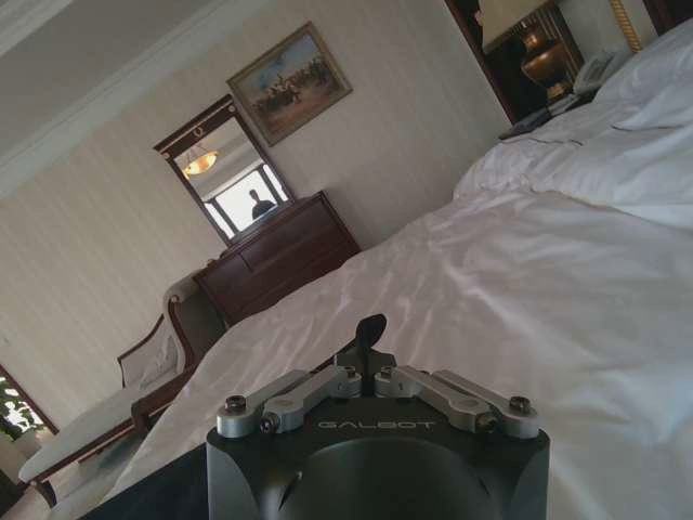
The surface at 366,68 appears at a camera distance of 334 cm.
The surface at 531,68 appears at a camera distance of 215 cm.
The surface at 47,37 appears at a camera distance of 248 cm.
The surface at 239,228 appears at a camera distance of 354 cm.
The surface at 348,197 appears at a camera distance of 355 cm.
The surface at 388,80 appears at a camera distance of 335 cm.
The vector from the surface at 47,37 to the surface at 366,68 has a length of 212 cm.
